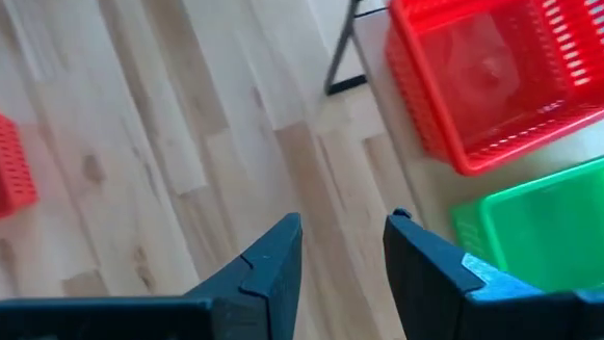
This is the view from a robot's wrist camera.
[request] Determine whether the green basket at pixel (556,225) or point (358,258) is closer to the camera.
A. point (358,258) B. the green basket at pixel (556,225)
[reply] B.
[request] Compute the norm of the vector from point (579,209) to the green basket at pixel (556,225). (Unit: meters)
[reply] 0.023 meters
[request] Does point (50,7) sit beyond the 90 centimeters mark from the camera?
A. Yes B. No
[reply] B.
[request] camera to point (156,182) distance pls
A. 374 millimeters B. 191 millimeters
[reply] A.
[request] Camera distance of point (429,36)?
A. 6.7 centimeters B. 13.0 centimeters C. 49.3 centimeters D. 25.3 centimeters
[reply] D.
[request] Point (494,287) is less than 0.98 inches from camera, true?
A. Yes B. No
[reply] B.
